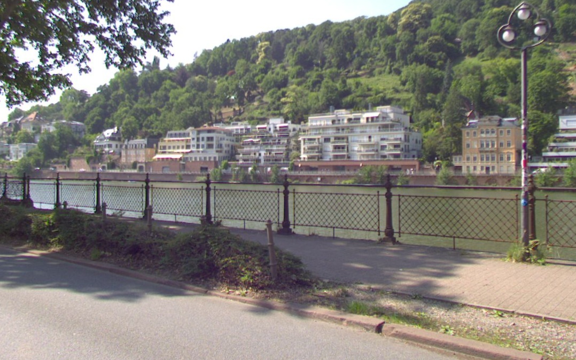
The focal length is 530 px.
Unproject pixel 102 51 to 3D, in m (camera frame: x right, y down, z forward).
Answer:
(-8.33, -5.58, 23.11)

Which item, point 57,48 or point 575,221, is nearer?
point 575,221

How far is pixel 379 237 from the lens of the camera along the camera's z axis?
35.6 ft

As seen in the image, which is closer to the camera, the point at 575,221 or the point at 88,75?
the point at 575,221

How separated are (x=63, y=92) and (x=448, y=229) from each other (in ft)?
84.4

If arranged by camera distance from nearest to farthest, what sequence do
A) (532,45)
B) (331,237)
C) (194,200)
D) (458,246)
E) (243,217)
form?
(532,45), (458,246), (331,237), (243,217), (194,200)

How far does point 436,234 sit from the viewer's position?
9.77 meters

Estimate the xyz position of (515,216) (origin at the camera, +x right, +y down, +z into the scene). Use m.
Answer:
(3.68, 0.57, 9.00)

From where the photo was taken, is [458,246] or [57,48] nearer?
[458,246]

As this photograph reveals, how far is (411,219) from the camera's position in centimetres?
999

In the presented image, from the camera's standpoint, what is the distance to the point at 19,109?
32230mm

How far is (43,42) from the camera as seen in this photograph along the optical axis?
25.6m

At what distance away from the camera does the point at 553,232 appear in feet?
28.7

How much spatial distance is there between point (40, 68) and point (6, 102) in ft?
17.5

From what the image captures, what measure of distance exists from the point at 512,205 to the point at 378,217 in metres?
2.44

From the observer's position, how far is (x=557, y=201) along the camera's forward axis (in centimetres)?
857

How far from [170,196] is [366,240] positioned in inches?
233

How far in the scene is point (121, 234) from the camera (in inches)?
359

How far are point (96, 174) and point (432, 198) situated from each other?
35.7ft

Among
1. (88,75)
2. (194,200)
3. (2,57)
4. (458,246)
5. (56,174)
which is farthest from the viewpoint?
(2,57)

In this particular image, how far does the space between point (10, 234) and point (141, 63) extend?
13280mm

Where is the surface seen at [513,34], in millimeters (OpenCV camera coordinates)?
(3541, -2242, 8622)

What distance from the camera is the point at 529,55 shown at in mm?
8553
